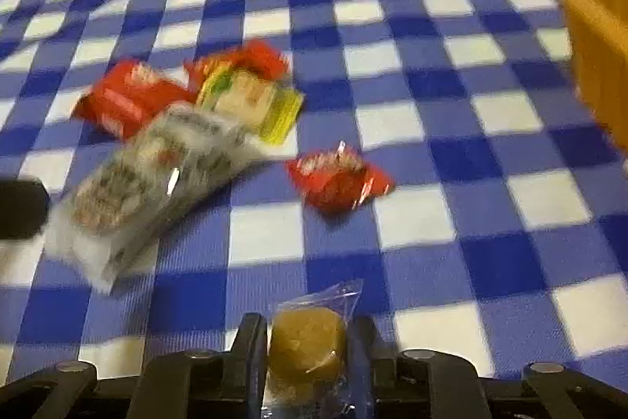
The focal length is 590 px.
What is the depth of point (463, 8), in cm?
32.9
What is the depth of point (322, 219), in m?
0.220
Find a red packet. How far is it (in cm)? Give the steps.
Position in the image: (132, 94)
Endpoints: (116, 136), (153, 70)
Size in the image = √((153 − 116)² + (136 − 70)²) = 76 px
Physical size ≈ 3.6 cm
Distance = focal length × physical size / size in the image = 590 × 3.6 / 76 = 27.9 cm
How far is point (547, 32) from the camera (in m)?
0.303
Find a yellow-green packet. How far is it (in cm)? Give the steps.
Position in the image: (266, 108)
Endpoints: (206, 79), (294, 122)
Size in the image = √((294 − 206)² + (122 − 79)²) = 98 px
Physical size ≈ 4.6 cm
Distance = focal length × physical size / size in the image = 590 × 4.6 / 98 = 27.7 cm
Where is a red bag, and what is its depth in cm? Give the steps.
Position in the image: (258, 58)
Endpoints: (186, 68), (285, 59)
Size in the image = √((285 − 186)² + (68 − 59)²) = 99 px
Physical size ≈ 5.0 cm
Distance = focal length × physical size / size in the image = 590 × 5.0 / 99 = 29.8 cm
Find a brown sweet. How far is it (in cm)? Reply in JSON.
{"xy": [309, 337], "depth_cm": 13.0}
